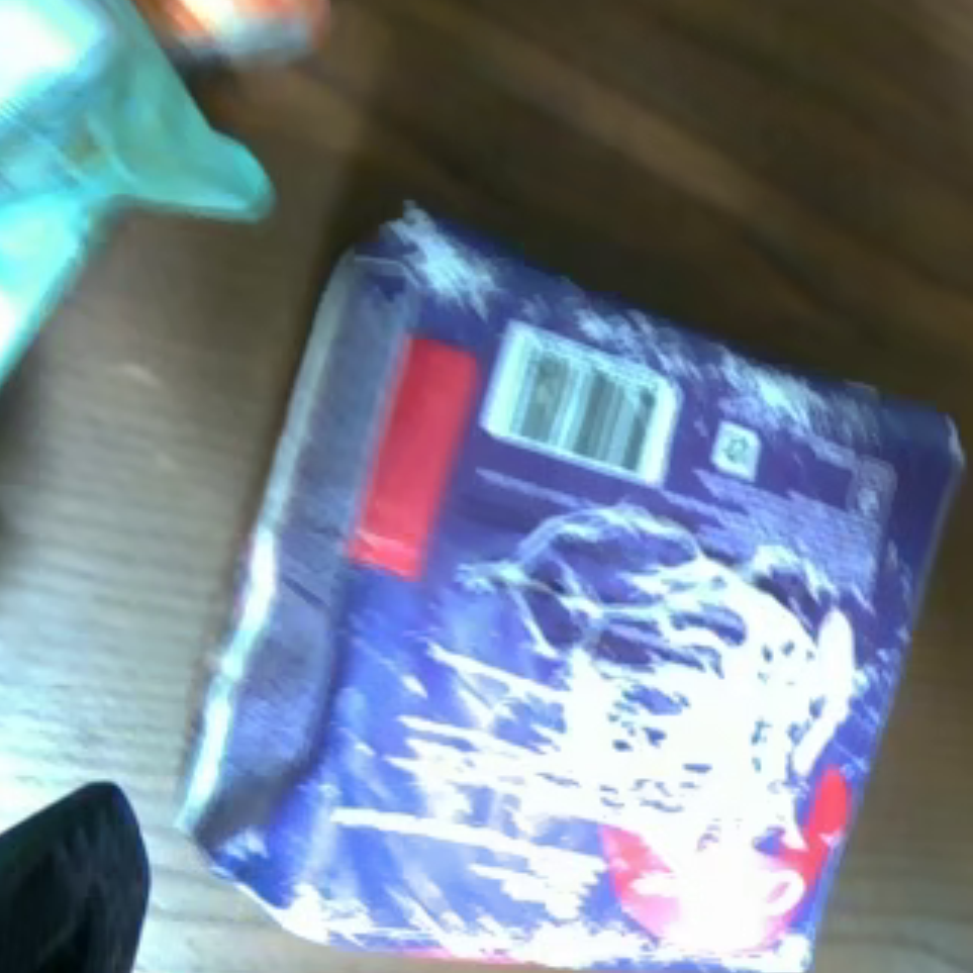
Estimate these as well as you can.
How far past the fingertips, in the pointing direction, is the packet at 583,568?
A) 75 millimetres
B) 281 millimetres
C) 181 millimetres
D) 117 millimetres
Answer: A
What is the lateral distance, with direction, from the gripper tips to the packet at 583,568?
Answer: 5 millimetres to the left
